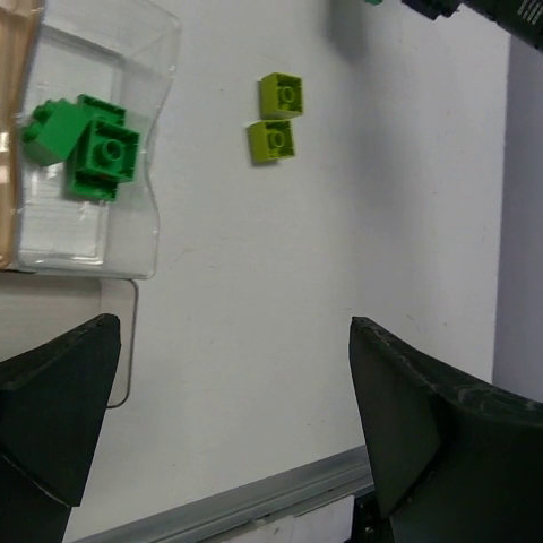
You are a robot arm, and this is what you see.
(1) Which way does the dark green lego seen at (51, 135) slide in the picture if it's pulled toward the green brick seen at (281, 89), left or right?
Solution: Right.
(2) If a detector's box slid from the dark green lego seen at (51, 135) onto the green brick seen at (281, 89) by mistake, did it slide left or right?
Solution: Right.
